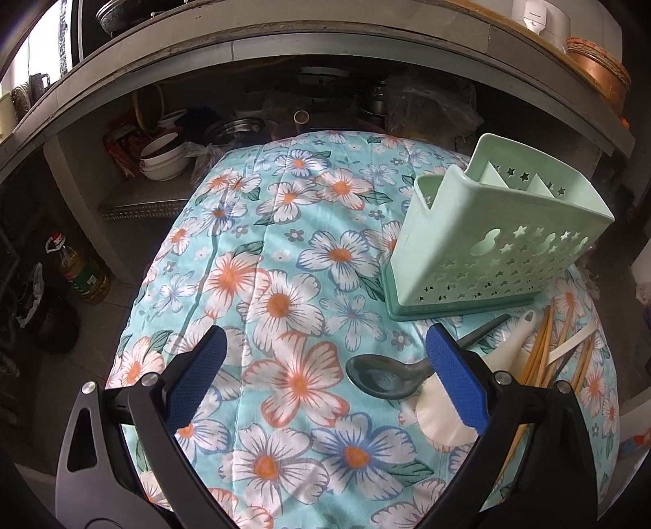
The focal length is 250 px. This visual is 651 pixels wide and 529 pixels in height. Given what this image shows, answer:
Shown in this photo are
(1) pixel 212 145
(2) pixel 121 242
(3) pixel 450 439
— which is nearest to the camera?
(3) pixel 450 439

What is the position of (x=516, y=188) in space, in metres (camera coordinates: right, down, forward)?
(0.159, -0.059, 0.160)

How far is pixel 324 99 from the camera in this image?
624 mm

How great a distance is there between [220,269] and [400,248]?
15.4 centimetres

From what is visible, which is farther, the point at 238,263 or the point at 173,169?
the point at 173,169

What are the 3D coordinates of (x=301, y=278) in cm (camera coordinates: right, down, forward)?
(-2.1, 1.5, 20.0)

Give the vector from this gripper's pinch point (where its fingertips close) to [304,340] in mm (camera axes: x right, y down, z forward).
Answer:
(-15, 23, 39)

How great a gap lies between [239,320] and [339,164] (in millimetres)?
232

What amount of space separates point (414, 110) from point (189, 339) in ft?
1.884

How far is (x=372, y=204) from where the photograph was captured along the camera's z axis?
274 mm

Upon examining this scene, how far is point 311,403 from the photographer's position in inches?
5.76

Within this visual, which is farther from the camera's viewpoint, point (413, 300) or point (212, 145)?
point (212, 145)

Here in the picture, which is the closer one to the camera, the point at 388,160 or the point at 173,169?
the point at 388,160

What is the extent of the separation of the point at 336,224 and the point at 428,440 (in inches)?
8.16

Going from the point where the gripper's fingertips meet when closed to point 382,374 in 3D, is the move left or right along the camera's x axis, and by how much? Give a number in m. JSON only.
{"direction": "right", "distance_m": 0.039}

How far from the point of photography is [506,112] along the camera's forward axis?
57.4cm

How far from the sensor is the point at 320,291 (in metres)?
0.195

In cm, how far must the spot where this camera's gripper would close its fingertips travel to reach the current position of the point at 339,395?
6.1

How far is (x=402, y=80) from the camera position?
40.2 centimetres

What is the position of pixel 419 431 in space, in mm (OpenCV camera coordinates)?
(64, 119, 133)

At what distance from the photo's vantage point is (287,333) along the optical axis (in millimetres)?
170

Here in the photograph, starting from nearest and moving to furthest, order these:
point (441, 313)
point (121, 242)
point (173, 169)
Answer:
point (441, 313)
point (173, 169)
point (121, 242)

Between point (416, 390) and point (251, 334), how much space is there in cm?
12.6

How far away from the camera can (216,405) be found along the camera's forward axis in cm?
13.9

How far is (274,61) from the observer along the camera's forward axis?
573 mm

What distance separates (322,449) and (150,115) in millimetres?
1074

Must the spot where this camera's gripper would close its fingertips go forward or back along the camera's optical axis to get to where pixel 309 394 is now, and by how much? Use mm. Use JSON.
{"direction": "forward", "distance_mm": 19}
